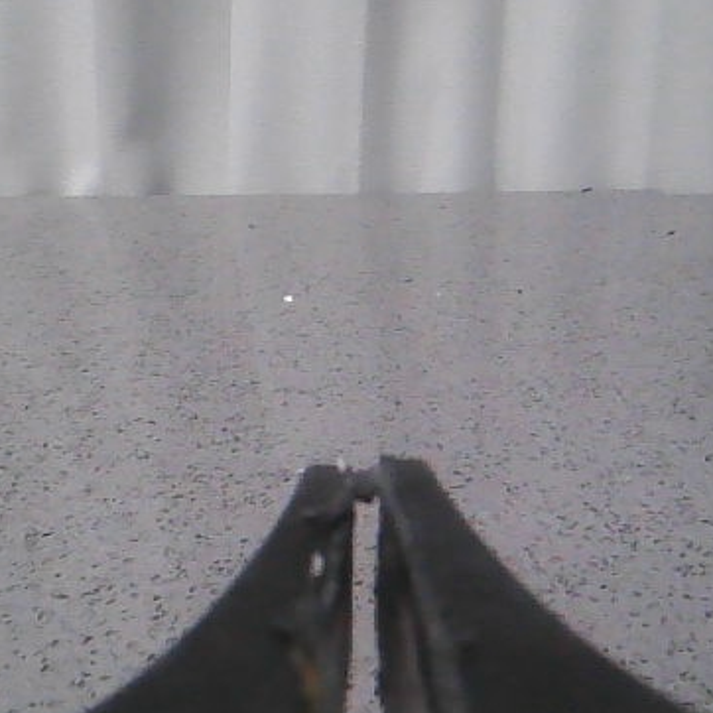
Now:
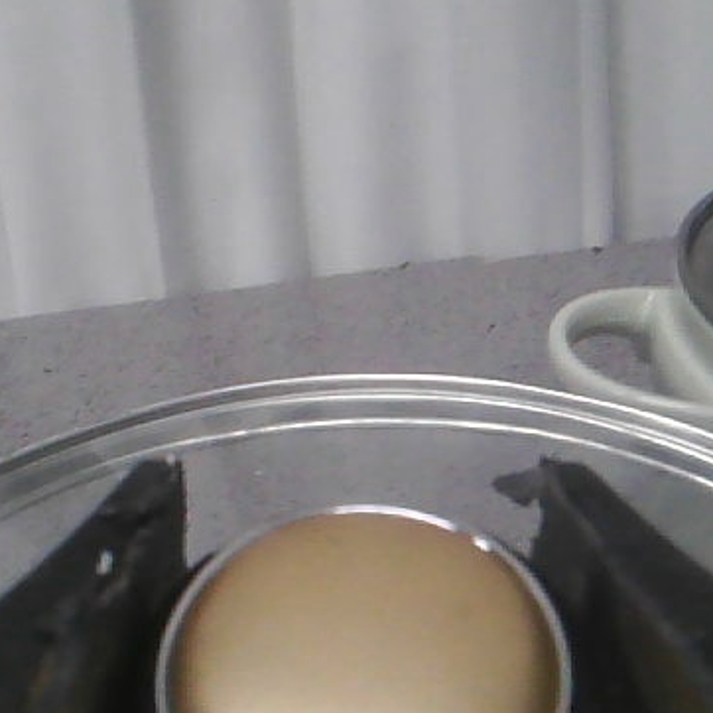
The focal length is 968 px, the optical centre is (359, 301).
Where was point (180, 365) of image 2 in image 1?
[371, 235]
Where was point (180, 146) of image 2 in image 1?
[392, 51]
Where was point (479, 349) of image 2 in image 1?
[659, 248]
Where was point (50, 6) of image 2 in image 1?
out of view
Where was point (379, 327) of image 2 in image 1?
[559, 228]
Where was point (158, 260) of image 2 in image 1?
[357, 158]
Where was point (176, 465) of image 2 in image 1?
on the gripper
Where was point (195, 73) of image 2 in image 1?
out of view
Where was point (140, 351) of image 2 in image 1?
[335, 224]
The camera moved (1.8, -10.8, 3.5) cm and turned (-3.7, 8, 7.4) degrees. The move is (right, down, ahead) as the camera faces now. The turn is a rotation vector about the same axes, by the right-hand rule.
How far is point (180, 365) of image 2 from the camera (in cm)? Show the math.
Same point in image 1: (371, 235)
Lens distortion: small
Corrected for the turn = (371, 235) rotated by (3.7, -8, -7.4) degrees = (222, 179)
Shift in y = 179 - 365 = -186 px
Pixels from centre = 179 - 301 = -122 px
Depth = (focal length * move down - pixels from centre * move ahead) / shift = (968 * (-10.8) - (-122) * 3.5) / (-186) = (-10454.4 - (-427)) / (-186) = -10027.4 / (-186) = 53.9 cm
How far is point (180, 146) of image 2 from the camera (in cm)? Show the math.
Same point in image 1: (392, 51)
Lens distortion: small
Corrected for the turn = (392, 51) rotated by (3.7, -8, -7.4) degrees = (219, -12)
Shift in y = -12 - 146 = -158 px
Pixels from centre = -12 - 301 = -313 px
Depth = (focal length * move down - pixels from centre * move ahead) / shift = (968 * (-10.8) - (-313) * 3.5) / (-158) = (-10454.4 - (-1095.5)) / (-158) = -9358.9 / (-158) = 59.2 cm
